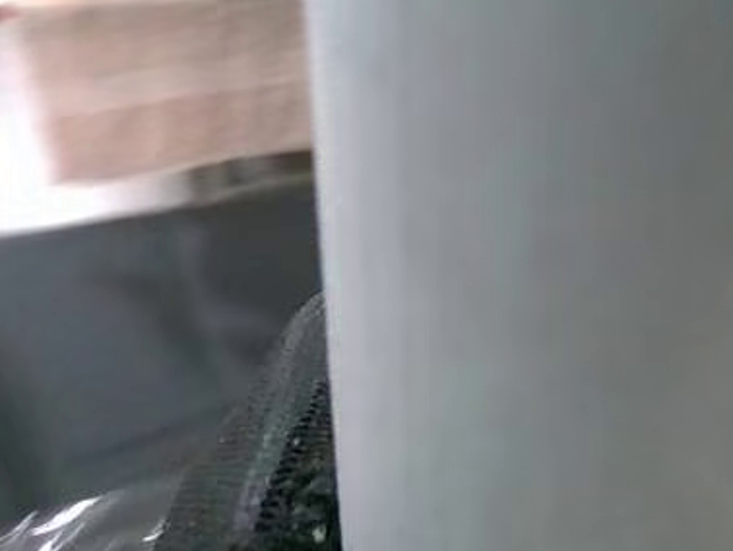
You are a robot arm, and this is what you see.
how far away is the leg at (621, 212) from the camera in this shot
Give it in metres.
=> Approximately 0.049 m
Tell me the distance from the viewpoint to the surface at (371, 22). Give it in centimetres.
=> Approximately 5.3 cm
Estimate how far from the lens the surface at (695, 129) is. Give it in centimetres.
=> Approximately 4.5 cm
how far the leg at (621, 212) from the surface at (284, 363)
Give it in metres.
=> Approximately 0.039 m
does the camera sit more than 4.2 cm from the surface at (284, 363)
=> Yes
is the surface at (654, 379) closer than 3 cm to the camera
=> No
